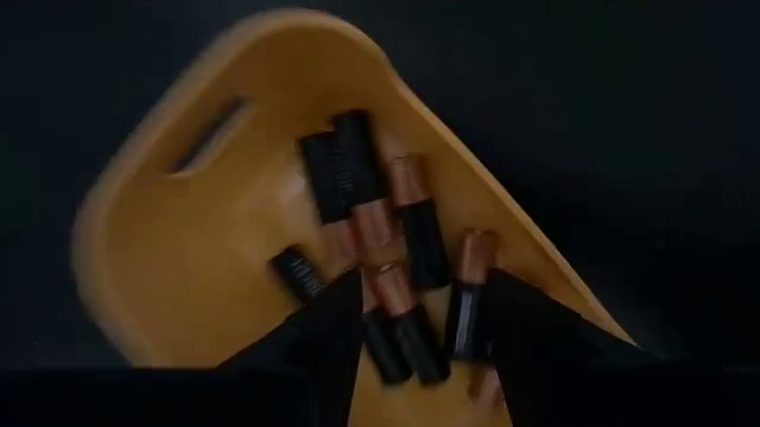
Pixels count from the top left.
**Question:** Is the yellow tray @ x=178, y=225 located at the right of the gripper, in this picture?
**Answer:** No.

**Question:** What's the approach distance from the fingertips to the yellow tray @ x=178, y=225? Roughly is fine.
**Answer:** Around 2 centimetres to go.

